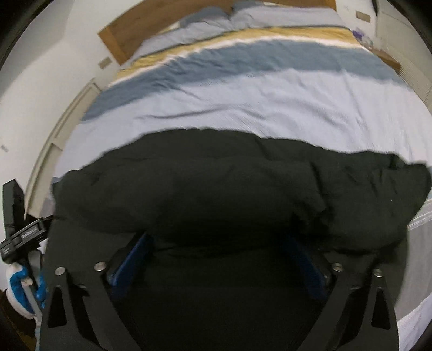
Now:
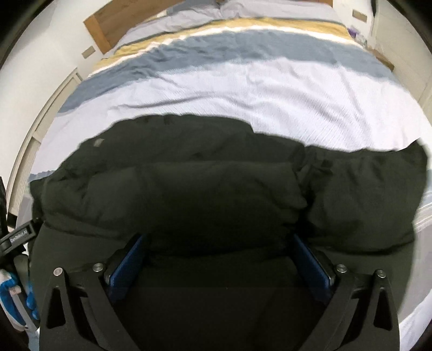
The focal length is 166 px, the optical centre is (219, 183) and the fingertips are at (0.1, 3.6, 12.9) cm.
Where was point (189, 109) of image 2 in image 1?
[210, 120]
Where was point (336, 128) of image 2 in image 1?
[339, 133]
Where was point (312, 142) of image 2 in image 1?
[318, 145]
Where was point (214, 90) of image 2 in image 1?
[231, 103]
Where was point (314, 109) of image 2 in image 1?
[319, 116]
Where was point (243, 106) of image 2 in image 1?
[257, 117]
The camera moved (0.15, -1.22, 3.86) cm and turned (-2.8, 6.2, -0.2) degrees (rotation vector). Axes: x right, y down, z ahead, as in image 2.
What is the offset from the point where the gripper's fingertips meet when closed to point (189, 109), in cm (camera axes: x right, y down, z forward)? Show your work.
Match in image 1: (210, 120)
Lens distortion: small
Corrected for the turn = (210, 120) rotated by (2.8, -6.2, 0.2) degrees = (192, 110)
Disparity in x = 192 - 189 = 3 px, too small to triangulate
Depth by eye ~ 27.2 cm
Right of the camera ~ -5.5 cm
Down from the camera ~ -13.2 cm
Offset = (right, down, depth) - fingertips = (-5.5, -13.2, 27.2) - (0.1, 3.6, 12.9) = (-5.6, -16.8, 14.3) cm
If I closed now, would that point be between the fingertips? no
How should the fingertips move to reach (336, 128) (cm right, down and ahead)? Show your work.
Match in image 1: (339, 133)
Lens distortion: too large to triangulate
Depth by eye ~ 19.8 cm
Right of the camera ~ 17.9 cm
Down from the camera ~ -8.5 cm
Offset = (right, down, depth) - fingertips = (17.9, -8.5, 19.8) - (0.1, 3.6, 12.9) = (17.8, -12.1, 6.9) cm
If I closed now, would that point be between the fingertips? no
